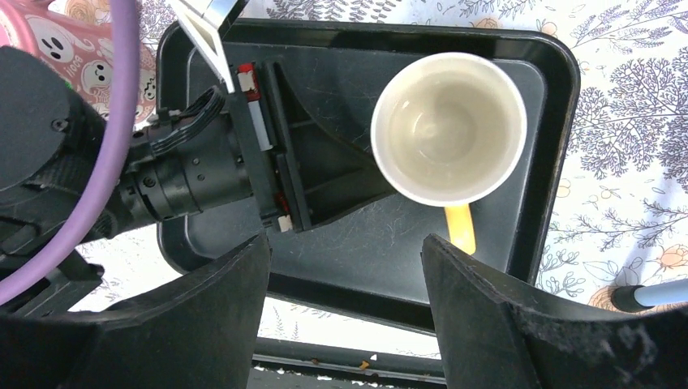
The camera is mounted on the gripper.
Prompt: Moving the pink mug located at column 63, row 40 away from the photo's centre by pushing: which side is the pusher on, right or left? Return JSON.
Response: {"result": "right"}

Prompt: To get the pink mug located at column 63, row 40 out of the picture by the longest sideways route, do I slide it right or left? Return JSON.
Response: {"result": "right"}

